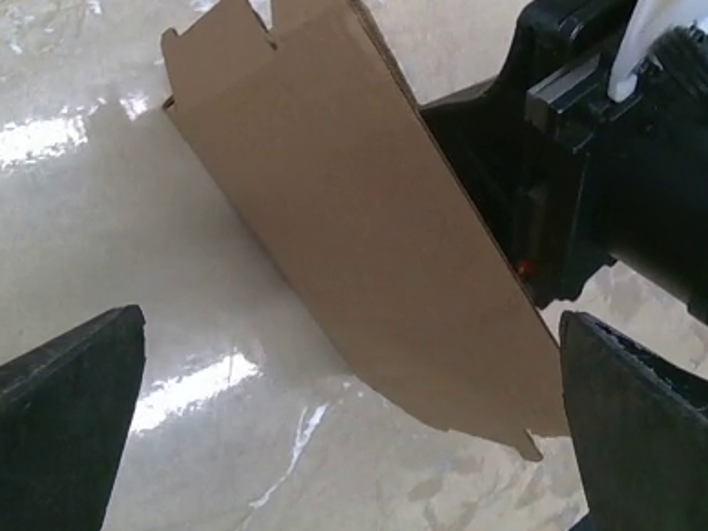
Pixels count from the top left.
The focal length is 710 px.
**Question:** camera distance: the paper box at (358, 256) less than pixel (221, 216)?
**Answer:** yes

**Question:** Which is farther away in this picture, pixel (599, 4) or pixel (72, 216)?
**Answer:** pixel (72, 216)

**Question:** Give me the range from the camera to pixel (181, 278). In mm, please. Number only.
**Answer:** 259

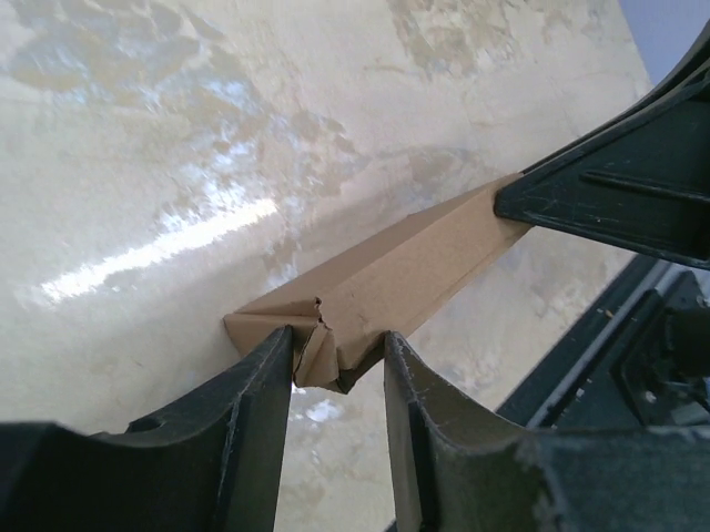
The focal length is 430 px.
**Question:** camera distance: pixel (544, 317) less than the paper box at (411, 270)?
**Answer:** no

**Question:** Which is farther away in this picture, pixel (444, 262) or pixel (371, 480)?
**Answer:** pixel (371, 480)

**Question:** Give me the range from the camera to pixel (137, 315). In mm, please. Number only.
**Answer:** 181

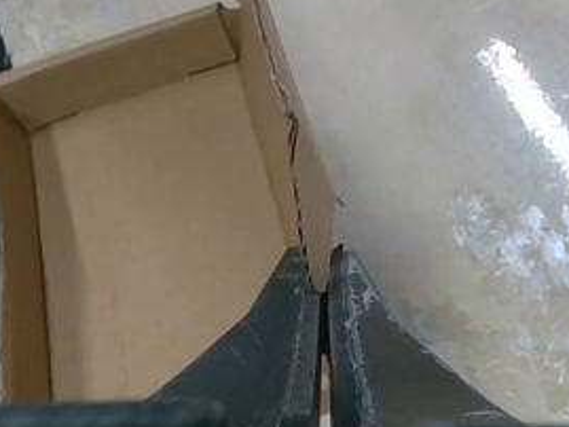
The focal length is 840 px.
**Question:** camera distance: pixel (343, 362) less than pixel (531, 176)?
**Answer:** yes

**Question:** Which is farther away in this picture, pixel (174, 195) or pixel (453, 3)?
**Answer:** pixel (453, 3)

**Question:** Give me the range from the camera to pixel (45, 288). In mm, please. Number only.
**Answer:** 260

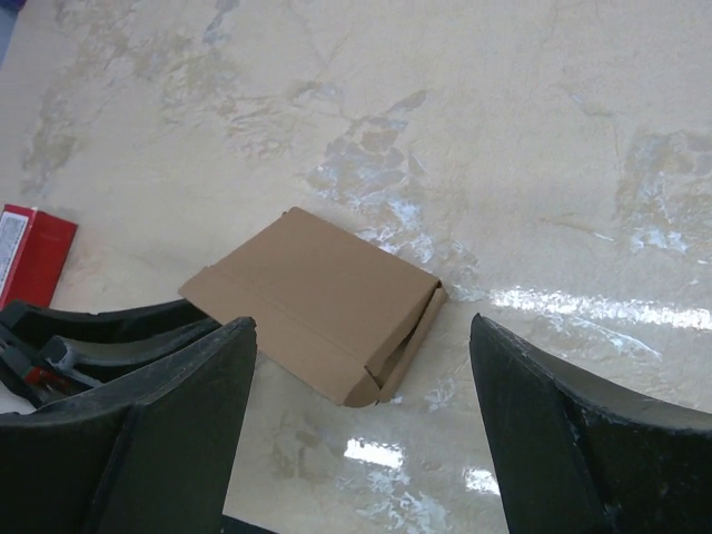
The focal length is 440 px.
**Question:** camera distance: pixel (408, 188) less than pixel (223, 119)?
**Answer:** yes

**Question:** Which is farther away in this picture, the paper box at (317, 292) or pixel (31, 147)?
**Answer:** pixel (31, 147)

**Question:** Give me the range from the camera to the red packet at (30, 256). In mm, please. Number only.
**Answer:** 409

